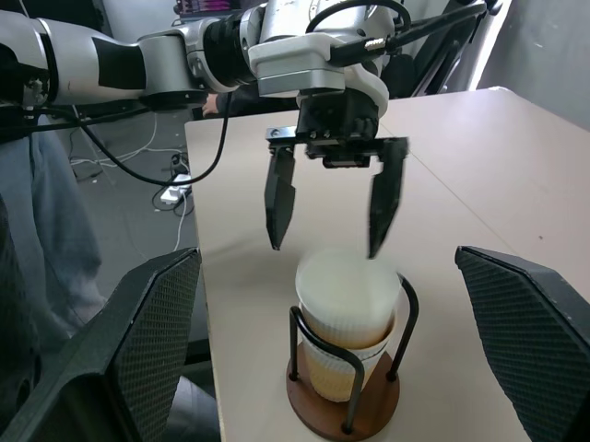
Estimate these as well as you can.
How far away from the viewer does the spot at pixel <369, 125> sit? Give it in centimetres.
Answer:
about 24.9 cm
How far away from the viewer does the spot at pixel <112, 63> sit? Give it in centimetres.
Answer:
about 31.7 cm
How far away from the viewer does the cups @ <348, 304> sit? Give it in centimetres.
Answer:
about 22.3 cm
How far away from the viewer does the spot at pixel <67, 69> sit? Give it in centimetres.
Answer:
about 28.9 cm
How far away from the viewer does the spot at pixel <428, 159> sit? Give it in centimetres.
Answer:
about 61.7 cm
